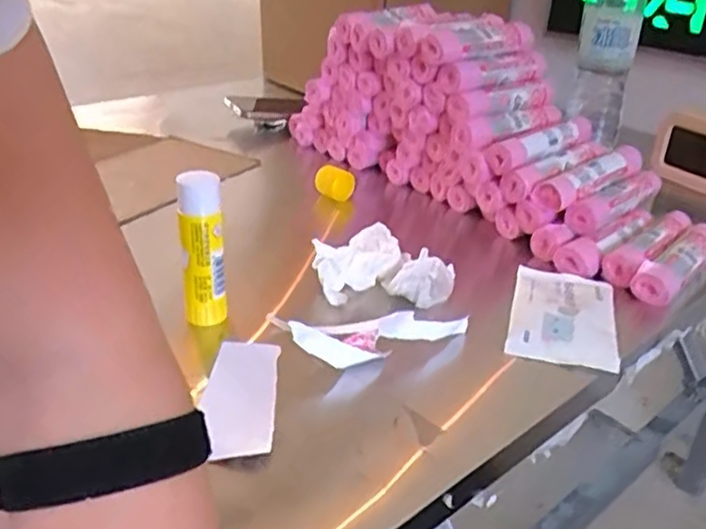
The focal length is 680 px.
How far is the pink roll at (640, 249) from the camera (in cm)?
57.9
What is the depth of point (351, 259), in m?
0.521
